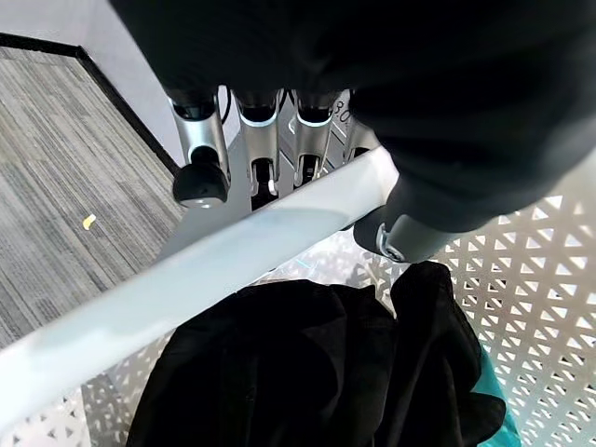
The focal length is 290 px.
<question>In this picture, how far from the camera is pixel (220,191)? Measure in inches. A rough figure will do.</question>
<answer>4 inches</answer>
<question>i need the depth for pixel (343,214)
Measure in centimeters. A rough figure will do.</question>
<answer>11 centimeters</answer>
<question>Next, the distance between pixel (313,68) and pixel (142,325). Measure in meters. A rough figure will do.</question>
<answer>0.10 meters</answer>
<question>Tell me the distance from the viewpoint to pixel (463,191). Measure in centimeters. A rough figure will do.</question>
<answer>7 centimeters</answer>
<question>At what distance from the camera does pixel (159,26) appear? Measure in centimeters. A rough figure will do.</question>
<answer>6 centimeters</answer>
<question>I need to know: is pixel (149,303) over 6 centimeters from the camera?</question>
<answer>yes</answer>
